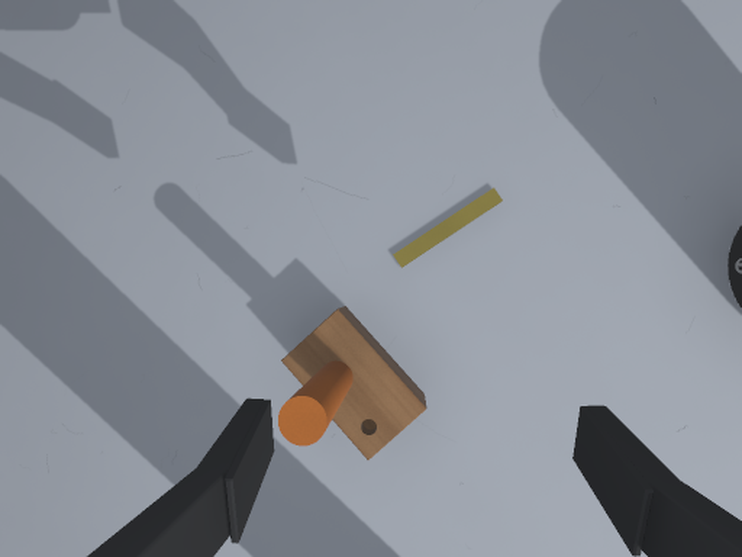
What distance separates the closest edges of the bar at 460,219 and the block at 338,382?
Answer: 36 millimetres.
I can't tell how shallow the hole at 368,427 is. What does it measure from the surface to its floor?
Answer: 8 millimetres.
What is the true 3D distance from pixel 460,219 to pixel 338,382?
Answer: 109 millimetres.
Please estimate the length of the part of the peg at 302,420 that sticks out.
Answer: 67 millimetres.
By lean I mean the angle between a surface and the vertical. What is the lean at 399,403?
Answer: 90 deg.
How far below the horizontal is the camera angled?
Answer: 85 deg.
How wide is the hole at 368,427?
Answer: 8 millimetres.
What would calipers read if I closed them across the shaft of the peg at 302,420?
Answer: 16 millimetres.
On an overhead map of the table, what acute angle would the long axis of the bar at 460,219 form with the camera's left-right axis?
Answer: 33 deg.
